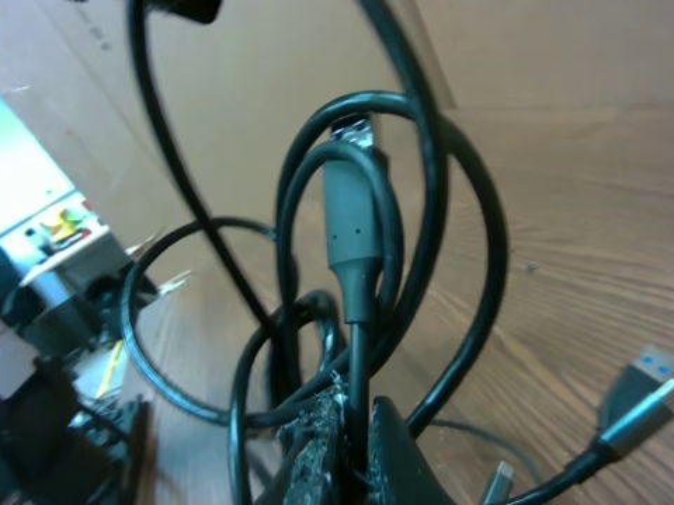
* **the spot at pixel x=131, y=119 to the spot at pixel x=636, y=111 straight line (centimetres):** 85
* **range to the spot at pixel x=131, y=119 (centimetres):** 89
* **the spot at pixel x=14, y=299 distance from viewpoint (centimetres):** 354
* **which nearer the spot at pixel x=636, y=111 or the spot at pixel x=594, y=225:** spot at pixel x=594, y=225
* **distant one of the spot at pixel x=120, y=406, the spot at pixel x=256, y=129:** spot at pixel x=256, y=129
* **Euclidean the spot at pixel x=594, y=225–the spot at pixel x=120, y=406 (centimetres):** 64
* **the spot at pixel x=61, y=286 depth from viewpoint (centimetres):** 346
